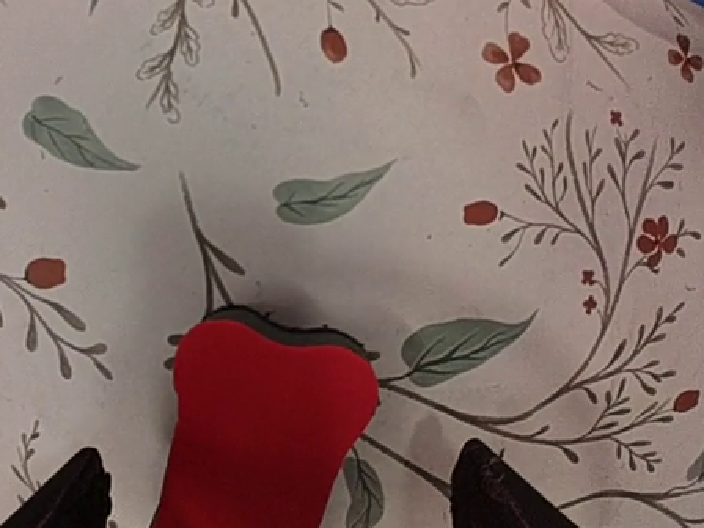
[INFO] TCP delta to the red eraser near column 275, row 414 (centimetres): 0.1 to the left, then 1.2 up, then 0.5 forward
